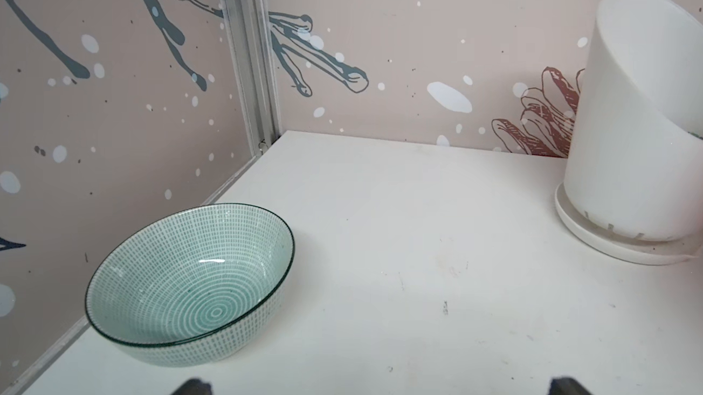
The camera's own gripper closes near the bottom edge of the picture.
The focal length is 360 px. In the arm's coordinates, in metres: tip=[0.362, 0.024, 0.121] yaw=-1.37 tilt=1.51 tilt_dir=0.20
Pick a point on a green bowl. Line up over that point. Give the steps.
Green bowl: at (188, 285)
Where the gripper would land: below the image
Error right in the image ≈ -0.133 m
Error up in the image ≈ 0.129 m
Image right, in the arm's axes = (cos(yaw), sin(yaw)) = (cos(-1.37), sin(-1.37)) = (0.199, -0.980)
Image up, in the arm's axes = (-sin(yaw), cos(yaw)) = (0.980, 0.199)
Move = error right × image right + error up × image up = -0.133 × (0.199, -0.980) + 0.129 × (0.980, 0.199) = (0.100, 0.156) m
New position = tip + move = (0.362, 0.024) + (0.100, 0.156) = (0.462, 0.180) m
Distance to move = √(0.100² + 0.156²) = 0.185 m
Lined up before moving (within 0.02 m)? 0.185 ≥ 0.02, so no
